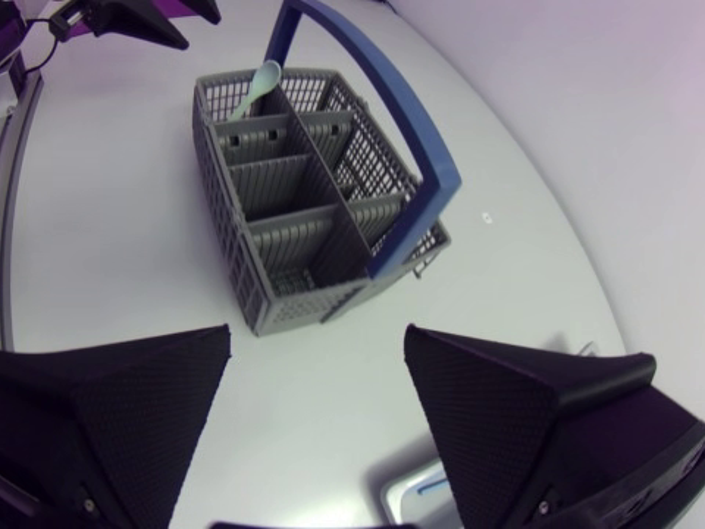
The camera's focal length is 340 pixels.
How far off is the spot at pixel [71, 268] from whoever took this picture, in mm? Answer in a sentence. Answer: Along the camera's viewing axis, the spot at pixel [71, 268] is 238 millimeters out.
Guess how far the spot at pixel [312, 180] is from the lens. [mm] Answer in a sentence. Answer: The spot at pixel [312, 180] sits 257 millimeters from the camera.
Give the 3D distance separating the spot at pixel [250, 419] and the spot at pixel [312, 180]. [mm] Answer in a sentence. Answer: Taking depth into account, the spot at pixel [250, 419] and the spot at pixel [312, 180] are 207 millimeters apart.
depth from camera for the spot at pixel [171, 479]
[mm] Answer in a sentence. Answer: The camera is separated from the spot at pixel [171, 479] by 63 millimeters.
Which is at less depth: the spot at pixel [476, 423] or the spot at pixel [250, 419]? Answer in a sentence. Answer: Comparing the spot at pixel [476, 423] with the spot at pixel [250, 419], the nearer to the camera is the spot at pixel [476, 423].
Taking 200 millimeters as the threshold, is the spot at pixel [176, 112] beyond it from the camera? Answer: Yes
Estimate the camera's range to the spot at pixel [116, 229]. [mm] Answer in a sentence. Answer: From the viewpoint of this photo, the spot at pixel [116, 229] is 272 millimeters away.
